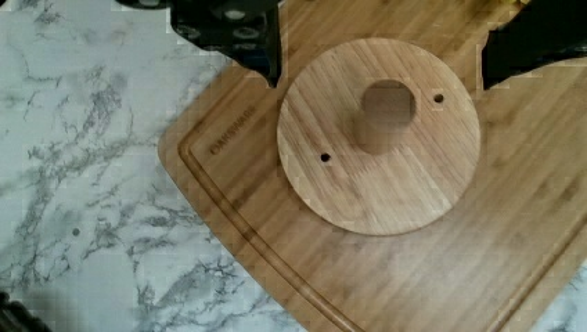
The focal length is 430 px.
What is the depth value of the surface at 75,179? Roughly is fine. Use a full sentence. The distance from the camera to the surface at 75,179 is 0.36m.
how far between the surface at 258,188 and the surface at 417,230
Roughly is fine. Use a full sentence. The distance separating the surface at 258,188 and the surface at 417,230 is roughly 0.12m.
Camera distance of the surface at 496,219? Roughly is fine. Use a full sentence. As far as I can tell, the surface at 496,219 is 0.31m from the camera.
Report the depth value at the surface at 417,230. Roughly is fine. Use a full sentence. From where the picture was taken, the surface at 417,230 is about 0.31m away.
